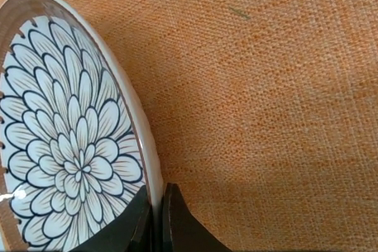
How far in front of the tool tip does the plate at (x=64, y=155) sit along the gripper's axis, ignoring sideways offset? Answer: Roughly 5.9 cm.
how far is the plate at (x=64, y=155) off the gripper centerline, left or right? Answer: Left by 6.8 cm.
